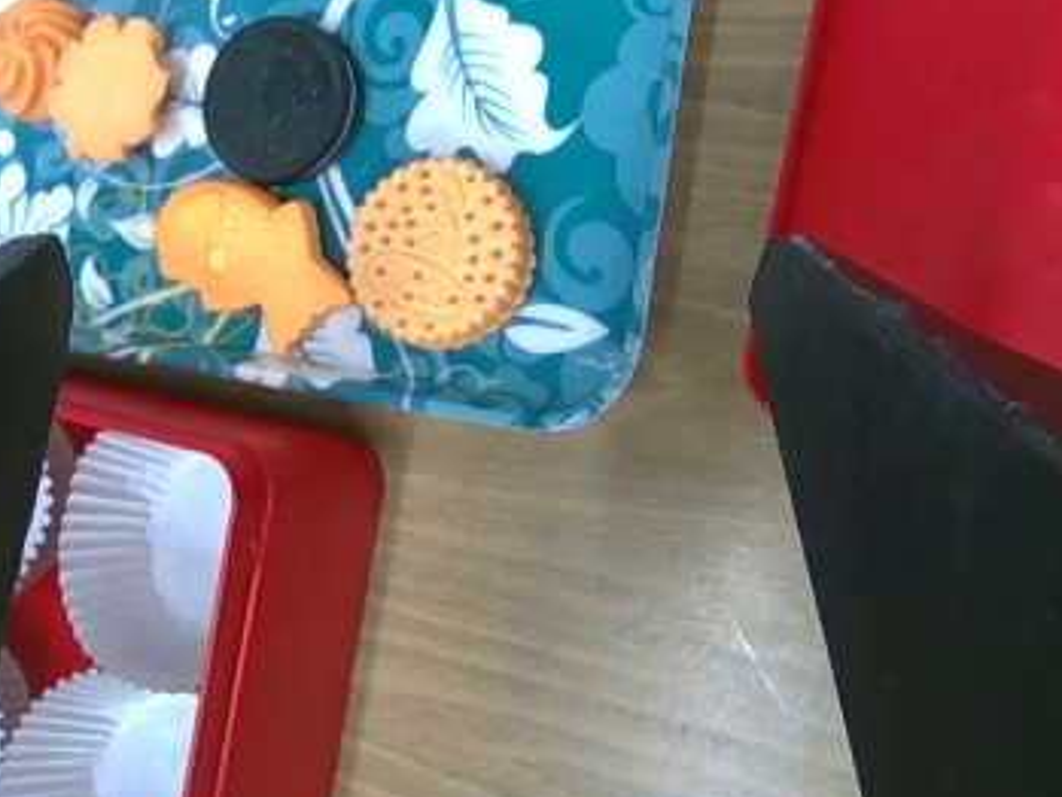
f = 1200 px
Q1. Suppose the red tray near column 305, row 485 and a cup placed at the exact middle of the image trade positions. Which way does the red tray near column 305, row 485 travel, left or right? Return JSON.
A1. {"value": "right"}

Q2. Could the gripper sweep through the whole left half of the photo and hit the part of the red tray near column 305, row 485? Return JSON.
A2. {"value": "yes"}

